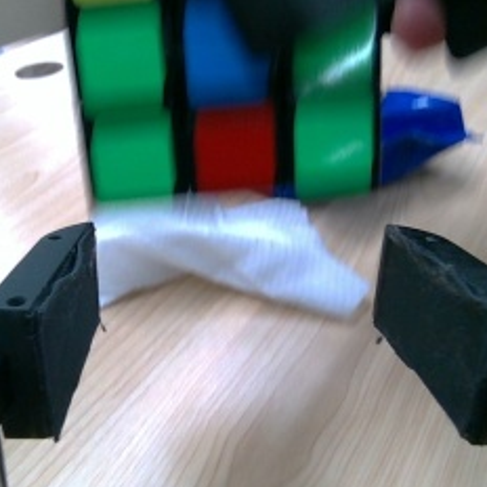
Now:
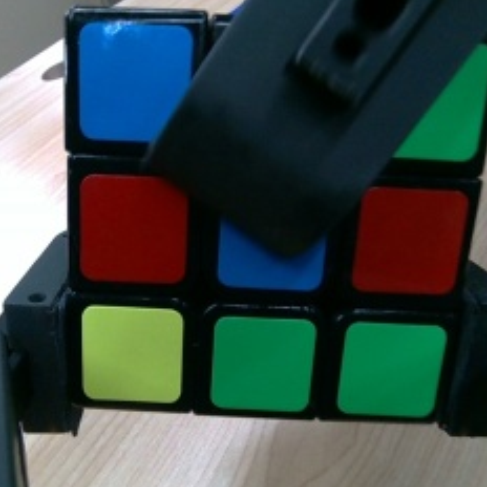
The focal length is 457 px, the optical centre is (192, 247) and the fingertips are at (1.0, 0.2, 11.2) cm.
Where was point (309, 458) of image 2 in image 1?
[266, 473]
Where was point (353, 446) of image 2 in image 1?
[306, 465]
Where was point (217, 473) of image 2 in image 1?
[179, 481]
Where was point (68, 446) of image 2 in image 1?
[25, 446]
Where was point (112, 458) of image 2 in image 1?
[72, 461]
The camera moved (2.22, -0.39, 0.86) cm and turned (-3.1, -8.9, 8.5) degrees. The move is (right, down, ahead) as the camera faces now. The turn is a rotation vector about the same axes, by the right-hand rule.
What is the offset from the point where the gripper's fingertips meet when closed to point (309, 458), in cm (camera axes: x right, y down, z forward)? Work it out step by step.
In image 1: (266, 473)
Lens distortion: small
Corrected for the turn = (266, 473) rotated by (3.1, 8.9, -8.5) degrees = (370, 433)
Parallax in x = 370 - 309 = 61 px
Pixels from centre = 370 - 192 = 178 px
Depth = (focal length * move right - pixels from centre * move ahead) / parallax = (457 * 2.22 - 178 * 0.86) / 61 = (1014.54 - 153.08) / 61 = 861.46 / 61 = 14.1 cm
Right of the camera = (x - centre x) * depth / focal length = (309 - 192) * 14.1 / 457 = 3.6 cm
Down from the camera = (y - centre y) * depth / focal length = (458 - 247) * 14.1 / 457 = 6.5 cm
From the fingertips = (right, down, depth) - fingertips = (3.6, 6.5, 14.1) - (1.0, 0.2, 11.2) = (2.6, 6.3, 2.9) cm
If I closed now, would that point be between the fingertips? no
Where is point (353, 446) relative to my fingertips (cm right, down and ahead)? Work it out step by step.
In image 1: (306, 465)
Lens distortion: small
Corrected for the turn = (306, 465) rotated by (3.1, 8.9, -8.5) degrees = (412, 422)
Parallax in x = 412 - 353 = 59 px
Pixels from centre = 412 - 192 = 220 px
Depth = (focal length * move right - pixels from centre * move ahead) / parallax = (457 * 2.22 - 220 * 0.86) / 59 = (1014.54 - 189.2) / 59 = 825.34 / 59 = 14.0 cm
Right of the camera = (x - centre x) * depth / focal length = (353 - 192) * 14.0 / 457 = 4.9 cm
Down from the camera = (y - centre y) * depth / focal length = (446 - 247) * 14.0 / 457 = 6.1 cm
From the fingertips = (right, down, depth) - fingertips = (4.9, 6.1, 14.0) - (1.0, 0.2, 11.2) = (3.9, 5.9, 2.8) cm
If I closed now, would that point be between the fingertips? no
